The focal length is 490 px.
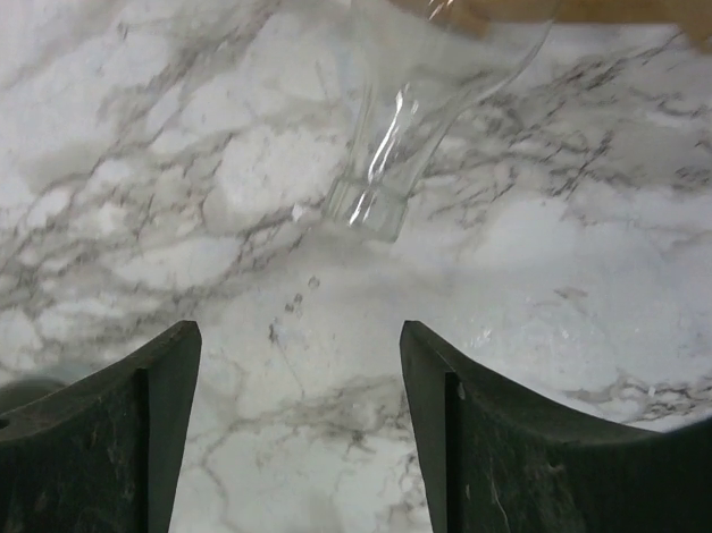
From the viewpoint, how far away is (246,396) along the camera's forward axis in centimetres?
26.8

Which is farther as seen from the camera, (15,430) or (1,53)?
(1,53)

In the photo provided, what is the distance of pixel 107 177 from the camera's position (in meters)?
0.26

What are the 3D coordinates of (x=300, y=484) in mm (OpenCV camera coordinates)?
(-31, 122, 271)

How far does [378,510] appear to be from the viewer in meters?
0.27

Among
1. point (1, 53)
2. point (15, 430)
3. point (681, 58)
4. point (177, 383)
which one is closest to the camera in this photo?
point (15, 430)

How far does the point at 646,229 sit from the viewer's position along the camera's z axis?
9.18 inches

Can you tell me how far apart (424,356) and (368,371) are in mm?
141

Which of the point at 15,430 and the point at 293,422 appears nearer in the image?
the point at 15,430

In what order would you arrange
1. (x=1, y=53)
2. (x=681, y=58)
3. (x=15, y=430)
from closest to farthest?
(x=15, y=430) < (x=681, y=58) < (x=1, y=53)

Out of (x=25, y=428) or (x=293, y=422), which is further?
(x=293, y=422)

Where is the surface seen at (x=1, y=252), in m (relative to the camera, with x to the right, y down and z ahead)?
(-0.210, -0.008, 0.275)

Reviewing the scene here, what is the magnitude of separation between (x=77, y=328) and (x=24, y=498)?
9.74 inches

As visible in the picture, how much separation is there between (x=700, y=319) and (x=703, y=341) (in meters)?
0.01

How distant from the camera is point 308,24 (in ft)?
0.78

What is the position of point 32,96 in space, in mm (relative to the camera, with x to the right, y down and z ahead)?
(-180, -94, 259)

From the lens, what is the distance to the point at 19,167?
0.27 meters

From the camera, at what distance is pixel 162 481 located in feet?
0.36

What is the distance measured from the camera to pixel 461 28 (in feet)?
0.75

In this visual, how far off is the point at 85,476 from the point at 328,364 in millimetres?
188

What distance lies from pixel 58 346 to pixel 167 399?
21.1 centimetres

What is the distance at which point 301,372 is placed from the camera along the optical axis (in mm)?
262

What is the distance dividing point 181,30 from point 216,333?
16.0 cm
